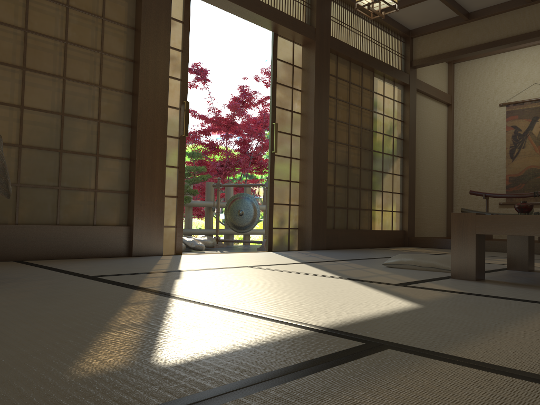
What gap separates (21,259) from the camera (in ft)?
9.62

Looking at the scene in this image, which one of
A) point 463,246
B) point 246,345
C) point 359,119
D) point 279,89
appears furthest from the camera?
point 359,119

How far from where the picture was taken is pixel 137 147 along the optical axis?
3465 mm

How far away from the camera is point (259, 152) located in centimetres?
881

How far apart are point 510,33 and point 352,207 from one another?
2822 mm

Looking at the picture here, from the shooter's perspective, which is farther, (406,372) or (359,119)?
(359,119)

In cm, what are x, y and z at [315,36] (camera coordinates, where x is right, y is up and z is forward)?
(48, 176, 498)

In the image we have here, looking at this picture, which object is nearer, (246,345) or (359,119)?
(246,345)

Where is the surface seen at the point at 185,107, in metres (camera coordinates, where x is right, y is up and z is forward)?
(-0.72, 0.80, 3.95)

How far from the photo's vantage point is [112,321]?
122cm

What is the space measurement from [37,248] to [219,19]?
9.79 metres

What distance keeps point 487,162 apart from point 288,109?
3744mm

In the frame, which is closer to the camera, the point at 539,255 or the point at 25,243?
the point at 25,243

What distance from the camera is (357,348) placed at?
3.35 ft

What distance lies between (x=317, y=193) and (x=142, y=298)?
11.5ft

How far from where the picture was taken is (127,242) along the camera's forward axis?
3449 mm

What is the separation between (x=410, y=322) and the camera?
131cm

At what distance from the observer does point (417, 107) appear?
6728 millimetres

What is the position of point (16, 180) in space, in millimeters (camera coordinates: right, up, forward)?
(-1606, 139, 2963)

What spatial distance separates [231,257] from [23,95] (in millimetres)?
1788

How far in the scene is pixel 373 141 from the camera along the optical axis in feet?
19.4

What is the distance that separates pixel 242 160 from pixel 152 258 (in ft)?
17.7

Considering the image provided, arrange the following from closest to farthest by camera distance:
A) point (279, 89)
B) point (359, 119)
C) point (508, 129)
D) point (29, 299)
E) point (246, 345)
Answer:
point (246, 345), point (29, 299), point (279, 89), point (359, 119), point (508, 129)
